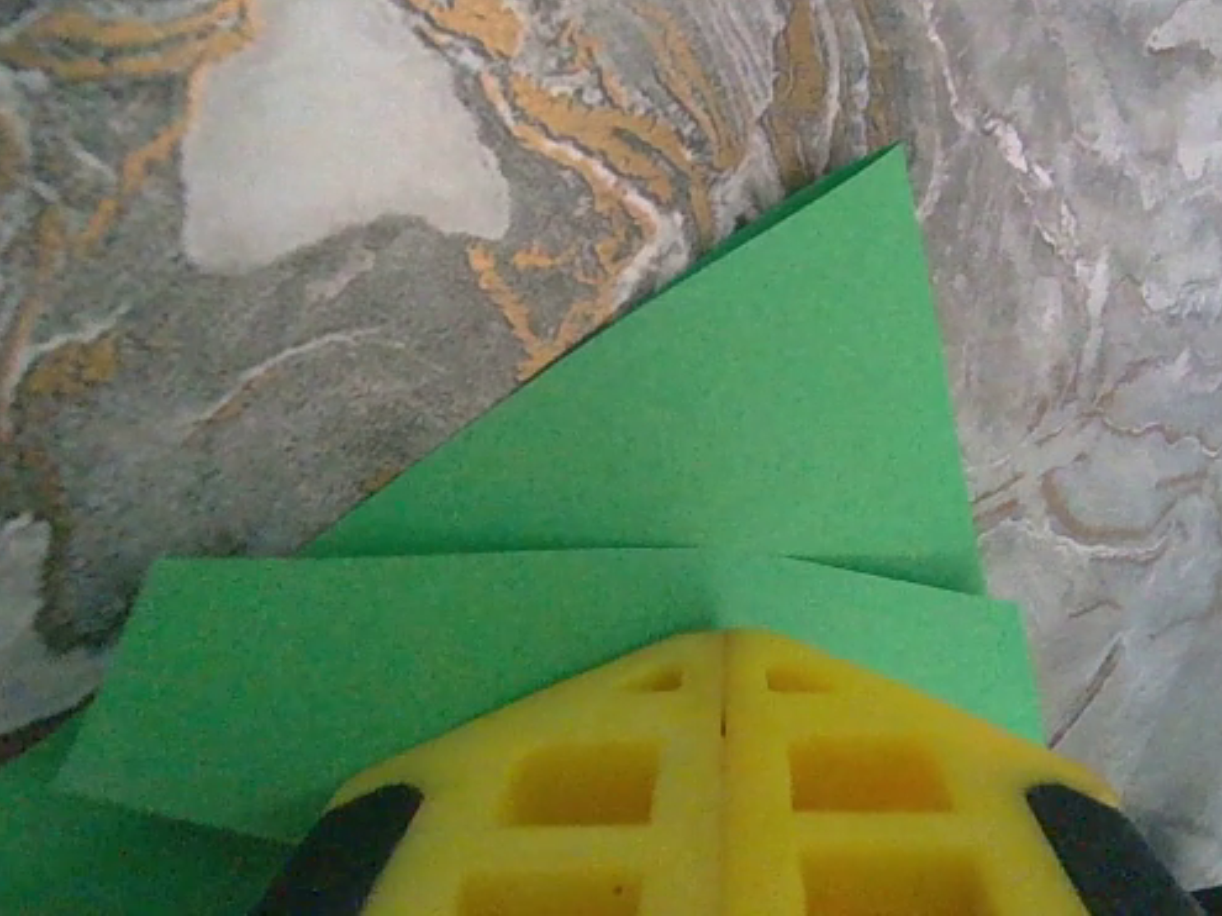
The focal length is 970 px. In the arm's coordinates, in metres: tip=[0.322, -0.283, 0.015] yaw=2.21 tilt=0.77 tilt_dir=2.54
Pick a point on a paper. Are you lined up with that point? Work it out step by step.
Paper: pixel (764, 396)
Spot straight below the gripper: (704, 681)
Offset right in the picture ≈ 0.003 m
Offset up in the picture ≈ 0.029 m
Picture right, in the arm's axes = (cos(yaw), sin(yaw)) = (cos(2.21), sin(2.21)) = (-0.597, 0.803)
Picture up, in the arm's axes = (-sin(yaw), cos(yaw)) = (-0.803, -0.597)
Move = offset right × picture right + offset up × picture up = 0.003 × (-0.597, 0.803) + 0.029 × (-0.803, -0.597) = (-0.025, -0.015) m
Goal = tip + move = (0.322, -0.283) + (-0.025, -0.015) = (0.297, -0.298) m
Distance to move = √((-0.025)² + (-0.015)²) = 0.029 m
Lined up (within 0.02 m)? 0.029 ≥ 0.02, so no
